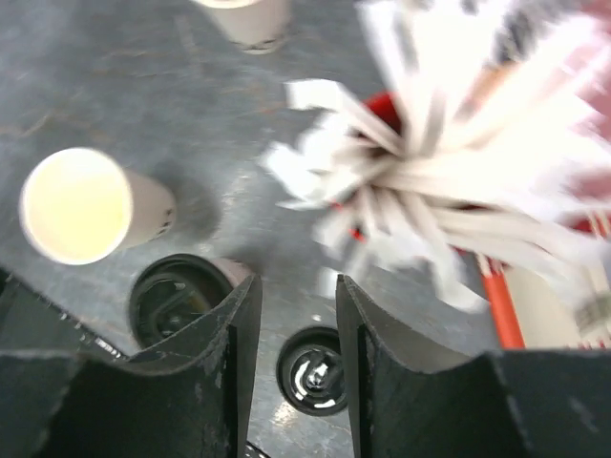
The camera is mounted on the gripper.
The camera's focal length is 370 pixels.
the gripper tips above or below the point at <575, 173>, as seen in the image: Below
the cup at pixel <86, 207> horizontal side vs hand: Left
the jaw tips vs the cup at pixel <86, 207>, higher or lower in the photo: Lower
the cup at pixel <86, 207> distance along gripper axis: 0.126m
